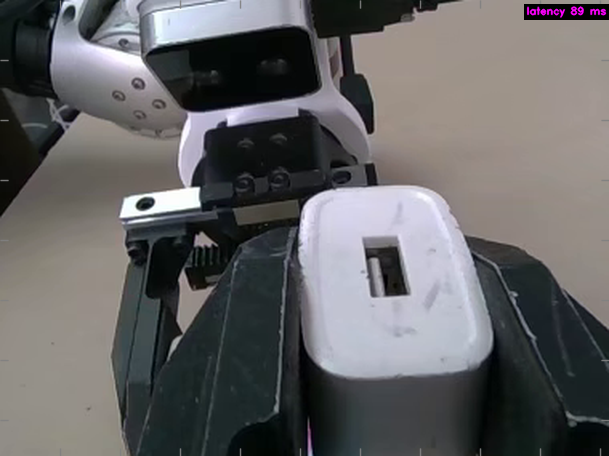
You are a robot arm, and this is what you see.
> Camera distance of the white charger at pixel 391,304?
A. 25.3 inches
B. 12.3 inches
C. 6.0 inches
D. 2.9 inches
D.
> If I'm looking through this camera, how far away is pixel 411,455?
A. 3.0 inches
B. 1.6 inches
A.
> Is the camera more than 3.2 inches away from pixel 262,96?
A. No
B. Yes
B.
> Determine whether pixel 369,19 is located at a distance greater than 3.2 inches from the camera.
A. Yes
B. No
A.
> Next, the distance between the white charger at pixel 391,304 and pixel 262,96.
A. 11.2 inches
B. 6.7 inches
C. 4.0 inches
C.
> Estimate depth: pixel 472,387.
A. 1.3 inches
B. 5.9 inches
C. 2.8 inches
C.
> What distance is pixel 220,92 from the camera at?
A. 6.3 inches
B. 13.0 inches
A.
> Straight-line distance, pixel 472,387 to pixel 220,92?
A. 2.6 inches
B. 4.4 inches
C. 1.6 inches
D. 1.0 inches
B.
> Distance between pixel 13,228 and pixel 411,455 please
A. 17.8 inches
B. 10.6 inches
B.
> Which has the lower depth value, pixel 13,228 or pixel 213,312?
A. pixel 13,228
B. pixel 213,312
B.
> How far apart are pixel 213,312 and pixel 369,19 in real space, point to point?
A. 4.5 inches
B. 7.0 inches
A.
